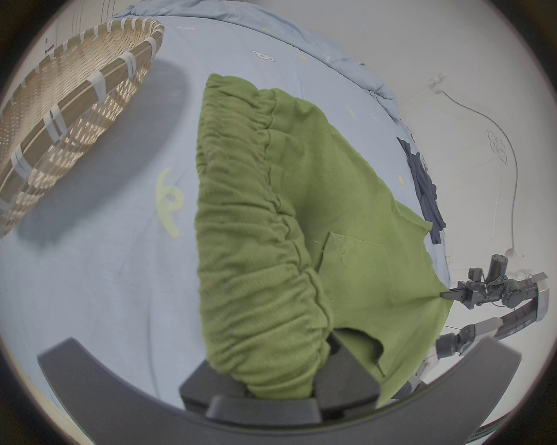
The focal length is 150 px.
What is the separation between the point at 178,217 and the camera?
0.096 m

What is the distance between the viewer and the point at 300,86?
220 mm

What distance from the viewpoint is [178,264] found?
0.089 m

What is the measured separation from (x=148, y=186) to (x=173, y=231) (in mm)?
42

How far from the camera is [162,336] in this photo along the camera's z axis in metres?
0.070

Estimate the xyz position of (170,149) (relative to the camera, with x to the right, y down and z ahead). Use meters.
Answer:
(-0.091, -0.062, 0.101)

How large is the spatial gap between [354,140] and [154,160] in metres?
0.315

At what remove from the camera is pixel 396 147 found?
42.8 cm

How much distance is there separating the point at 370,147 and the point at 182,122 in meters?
0.354

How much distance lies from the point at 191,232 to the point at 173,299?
0.049 meters

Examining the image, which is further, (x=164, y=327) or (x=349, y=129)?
(x=349, y=129)

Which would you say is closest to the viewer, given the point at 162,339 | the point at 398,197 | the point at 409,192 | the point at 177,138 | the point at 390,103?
the point at 162,339

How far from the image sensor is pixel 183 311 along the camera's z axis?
0.271 feet

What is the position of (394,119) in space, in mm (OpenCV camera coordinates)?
(665, -590, 609)

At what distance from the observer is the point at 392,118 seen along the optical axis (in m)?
0.614

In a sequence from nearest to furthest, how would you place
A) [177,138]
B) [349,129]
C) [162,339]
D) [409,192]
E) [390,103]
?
[162,339]
[177,138]
[349,129]
[409,192]
[390,103]

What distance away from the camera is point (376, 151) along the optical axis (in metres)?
0.298

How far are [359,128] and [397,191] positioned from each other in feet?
0.578

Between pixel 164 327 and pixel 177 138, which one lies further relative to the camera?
pixel 177 138

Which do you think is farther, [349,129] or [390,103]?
[390,103]

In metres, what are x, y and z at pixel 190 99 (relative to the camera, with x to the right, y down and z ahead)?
(-0.094, -0.131, 0.117)

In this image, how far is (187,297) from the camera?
8.6 cm

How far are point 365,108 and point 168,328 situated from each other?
0.655 m
